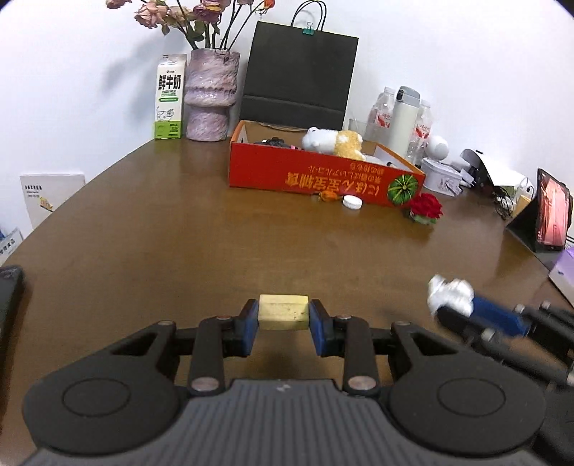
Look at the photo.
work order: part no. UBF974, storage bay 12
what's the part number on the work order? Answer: the part number is UBF974.
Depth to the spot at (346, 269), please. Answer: 26.4 cm
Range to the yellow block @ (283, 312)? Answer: 14.4 cm
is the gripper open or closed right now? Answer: partly open
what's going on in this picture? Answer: a black gripper is over a brown table with a red box of odds and ends, a vase of flowers, a black bag and some bottles towards the back.
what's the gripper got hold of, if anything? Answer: a small pale yellow block
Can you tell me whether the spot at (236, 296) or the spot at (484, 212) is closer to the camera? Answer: the spot at (236, 296)
